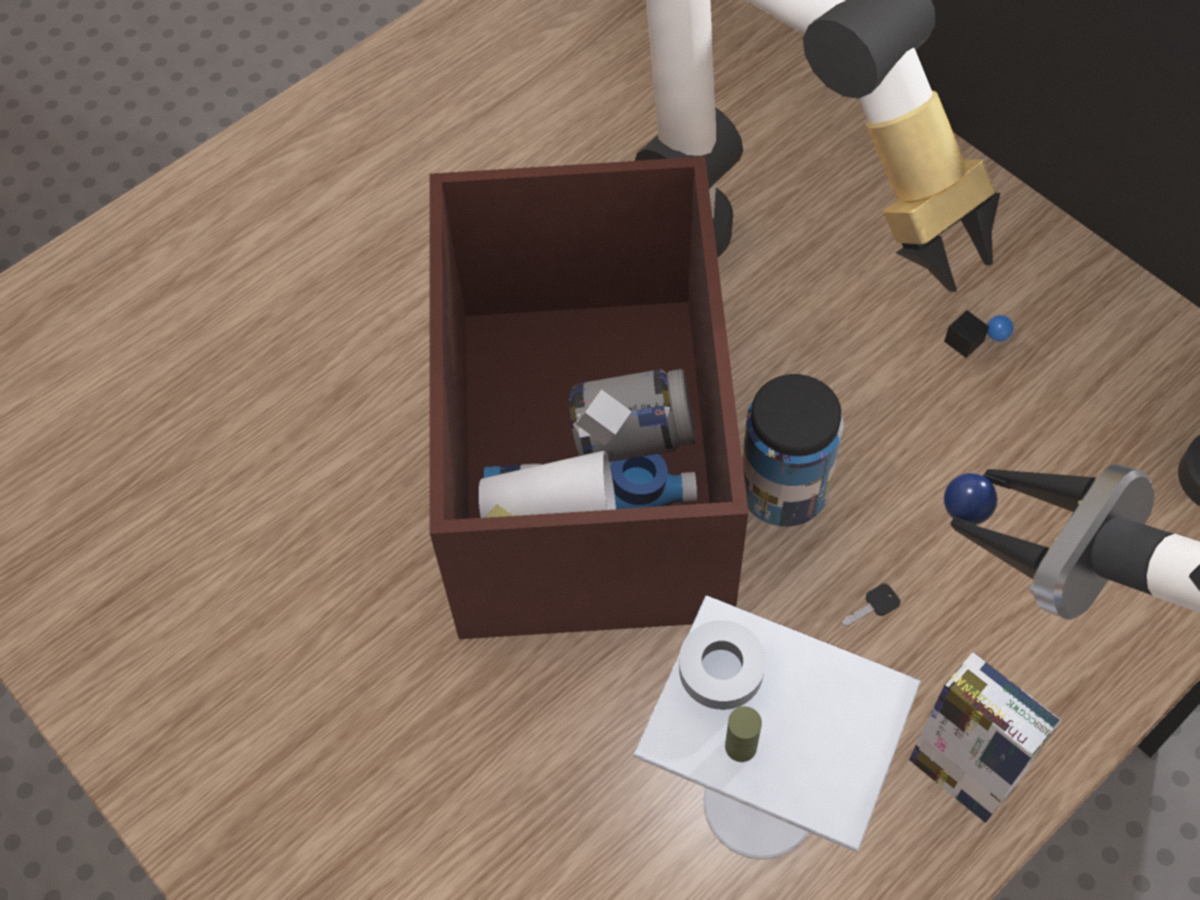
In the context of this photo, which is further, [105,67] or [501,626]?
[105,67]

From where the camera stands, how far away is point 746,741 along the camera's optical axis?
3.517 ft

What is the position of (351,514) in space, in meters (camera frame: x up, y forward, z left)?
(-0.064, 1.477, 0.245)

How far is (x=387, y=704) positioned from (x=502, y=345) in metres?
0.405

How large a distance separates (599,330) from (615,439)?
25.5 centimetres

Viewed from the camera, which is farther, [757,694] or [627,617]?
[627,617]

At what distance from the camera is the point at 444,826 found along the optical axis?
4.325 ft

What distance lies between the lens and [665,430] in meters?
1.343

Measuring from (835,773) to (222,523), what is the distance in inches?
26.77

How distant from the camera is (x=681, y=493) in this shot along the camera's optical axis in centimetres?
142.9

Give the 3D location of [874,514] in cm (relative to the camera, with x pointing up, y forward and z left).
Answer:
(-6.3, 146.2, -26.8)

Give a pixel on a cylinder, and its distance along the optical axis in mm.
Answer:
(743, 734), 1068 mm

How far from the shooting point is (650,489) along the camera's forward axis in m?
1.383

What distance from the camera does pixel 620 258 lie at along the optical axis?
4.980ft

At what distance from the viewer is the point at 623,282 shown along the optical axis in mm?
1553

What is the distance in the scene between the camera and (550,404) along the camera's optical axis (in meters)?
1.531

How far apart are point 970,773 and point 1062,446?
39.3 centimetres

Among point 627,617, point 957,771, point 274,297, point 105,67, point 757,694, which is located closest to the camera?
point 757,694
